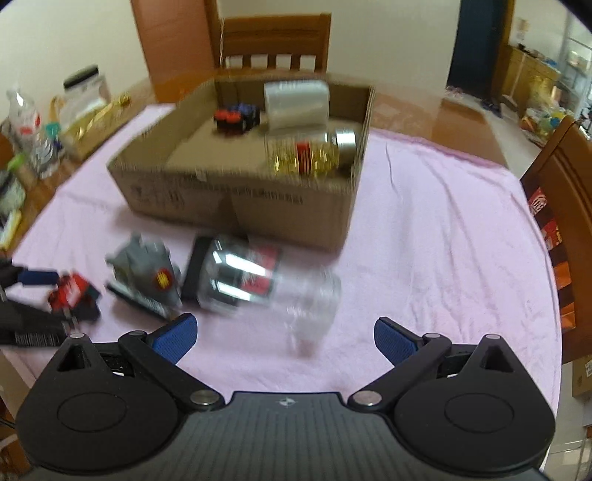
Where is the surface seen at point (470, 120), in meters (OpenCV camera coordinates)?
(0.372, -0.278, 0.421)

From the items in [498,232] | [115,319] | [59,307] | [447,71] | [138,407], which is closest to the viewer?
[138,407]

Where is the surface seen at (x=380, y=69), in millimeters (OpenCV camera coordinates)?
(677, -1361, 1580)

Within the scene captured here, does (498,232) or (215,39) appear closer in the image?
(498,232)

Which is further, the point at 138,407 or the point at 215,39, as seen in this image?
the point at 215,39

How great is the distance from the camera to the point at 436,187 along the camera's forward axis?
29.6 cm

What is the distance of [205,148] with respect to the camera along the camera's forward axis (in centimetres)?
34.0

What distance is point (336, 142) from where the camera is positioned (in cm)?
26.2

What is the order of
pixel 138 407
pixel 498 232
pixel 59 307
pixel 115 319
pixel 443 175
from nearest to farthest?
1. pixel 138 407
2. pixel 59 307
3. pixel 115 319
4. pixel 498 232
5. pixel 443 175

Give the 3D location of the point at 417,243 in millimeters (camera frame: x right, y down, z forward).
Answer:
(129, -14, 252)

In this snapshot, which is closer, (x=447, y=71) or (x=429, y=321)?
(x=429, y=321)

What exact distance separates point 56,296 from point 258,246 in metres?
0.207

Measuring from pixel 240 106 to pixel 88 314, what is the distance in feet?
1.074

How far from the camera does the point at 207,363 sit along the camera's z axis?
20.1 centimetres

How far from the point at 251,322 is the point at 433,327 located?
0.153 m

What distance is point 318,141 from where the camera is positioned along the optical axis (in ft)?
0.860

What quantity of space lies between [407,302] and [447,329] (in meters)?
0.044

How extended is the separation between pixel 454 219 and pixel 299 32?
29.89 inches

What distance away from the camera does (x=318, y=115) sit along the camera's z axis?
0.338m

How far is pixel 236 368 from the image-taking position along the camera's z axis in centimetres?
19.9

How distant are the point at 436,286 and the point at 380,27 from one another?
6.504 ft

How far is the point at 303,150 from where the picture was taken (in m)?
0.260

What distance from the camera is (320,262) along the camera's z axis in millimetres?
248
